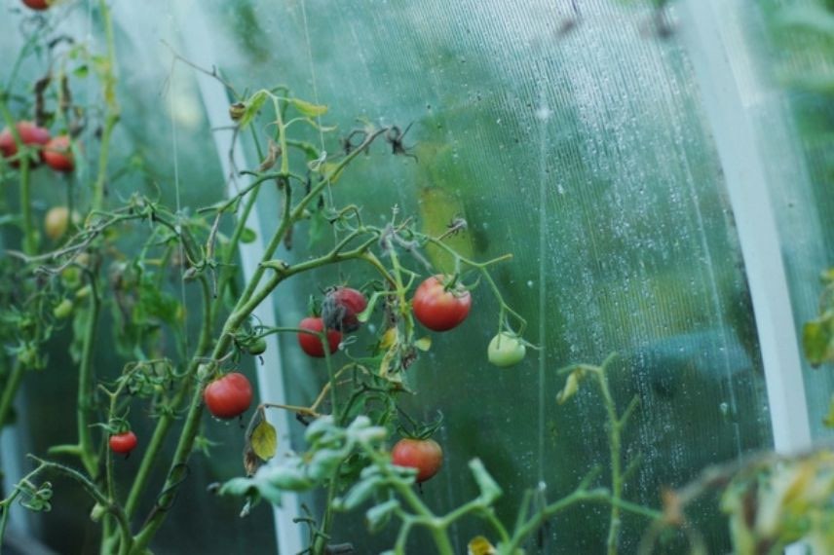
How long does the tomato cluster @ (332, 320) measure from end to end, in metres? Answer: 0.08m.
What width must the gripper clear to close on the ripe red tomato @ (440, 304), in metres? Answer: 0.05m.
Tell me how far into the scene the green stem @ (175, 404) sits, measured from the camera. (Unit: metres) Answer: 1.85m.
